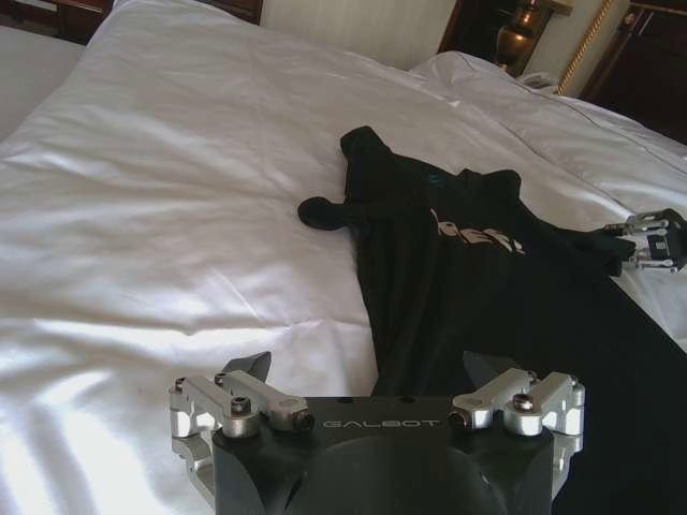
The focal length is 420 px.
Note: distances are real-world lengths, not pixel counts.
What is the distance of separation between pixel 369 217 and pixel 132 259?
24.6 centimetres

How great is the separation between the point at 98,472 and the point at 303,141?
21.69 inches

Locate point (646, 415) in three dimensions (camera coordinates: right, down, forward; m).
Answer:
(0.277, 0.140, 0.387)

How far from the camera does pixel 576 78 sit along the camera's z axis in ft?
7.494

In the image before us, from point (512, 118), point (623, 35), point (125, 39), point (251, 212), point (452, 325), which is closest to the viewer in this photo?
point (452, 325)

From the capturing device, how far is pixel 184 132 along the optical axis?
56.8 cm

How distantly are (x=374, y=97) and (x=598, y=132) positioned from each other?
0.576 meters

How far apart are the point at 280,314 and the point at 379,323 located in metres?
0.088

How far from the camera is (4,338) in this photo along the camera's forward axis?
0.268 m

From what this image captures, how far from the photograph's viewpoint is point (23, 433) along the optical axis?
0.232m

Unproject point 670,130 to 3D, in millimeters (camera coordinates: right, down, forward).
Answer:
(1388, -575, 1798)

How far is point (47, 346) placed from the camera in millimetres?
272

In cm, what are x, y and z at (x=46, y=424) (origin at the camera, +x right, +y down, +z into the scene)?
(-17.0, 9.1, 23.8)

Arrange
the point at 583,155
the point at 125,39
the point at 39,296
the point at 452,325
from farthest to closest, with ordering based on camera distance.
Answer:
the point at 583,155 > the point at 125,39 > the point at 452,325 > the point at 39,296

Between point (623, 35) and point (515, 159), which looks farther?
point (623, 35)

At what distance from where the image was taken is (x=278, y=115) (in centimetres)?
73.9

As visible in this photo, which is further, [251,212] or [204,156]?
[204,156]

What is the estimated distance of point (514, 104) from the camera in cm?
127.3

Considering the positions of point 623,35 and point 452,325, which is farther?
point 623,35

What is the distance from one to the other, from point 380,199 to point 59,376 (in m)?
0.382

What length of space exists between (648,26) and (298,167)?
2.154 metres

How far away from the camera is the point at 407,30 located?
3.442 meters

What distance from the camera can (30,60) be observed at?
3.588 feet
